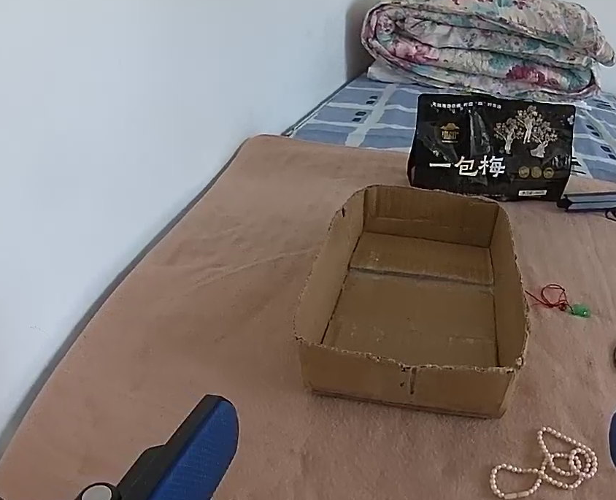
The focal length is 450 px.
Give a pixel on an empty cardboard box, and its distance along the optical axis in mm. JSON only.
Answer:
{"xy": [411, 309], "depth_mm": 421}

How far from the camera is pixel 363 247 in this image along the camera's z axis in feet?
1.674

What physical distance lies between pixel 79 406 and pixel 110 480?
0.085 metres

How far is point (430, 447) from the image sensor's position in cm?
30.0

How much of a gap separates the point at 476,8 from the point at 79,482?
1.310m

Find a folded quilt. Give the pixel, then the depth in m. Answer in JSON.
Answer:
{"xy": [482, 35], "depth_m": 1.118}

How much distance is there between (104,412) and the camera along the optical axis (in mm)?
344

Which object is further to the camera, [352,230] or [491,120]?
[491,120]

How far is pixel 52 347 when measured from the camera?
40.9 cm

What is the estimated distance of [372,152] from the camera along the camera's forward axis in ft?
2.440

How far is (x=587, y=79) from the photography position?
1.071m

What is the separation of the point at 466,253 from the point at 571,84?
3.198ft

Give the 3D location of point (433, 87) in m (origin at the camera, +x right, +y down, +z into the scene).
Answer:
(0.348, -0.484, 1.227)

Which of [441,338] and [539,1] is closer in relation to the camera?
[441,338]

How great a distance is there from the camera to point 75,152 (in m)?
0.413

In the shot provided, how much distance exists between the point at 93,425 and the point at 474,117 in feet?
1.876

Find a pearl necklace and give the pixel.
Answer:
(544, 463)

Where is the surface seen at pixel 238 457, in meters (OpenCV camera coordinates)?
(-0.058, 0.150, 0.307)

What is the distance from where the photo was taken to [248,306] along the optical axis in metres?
0.445

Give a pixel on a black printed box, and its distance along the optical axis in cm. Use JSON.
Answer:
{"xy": [489, 146], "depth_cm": 57.7}
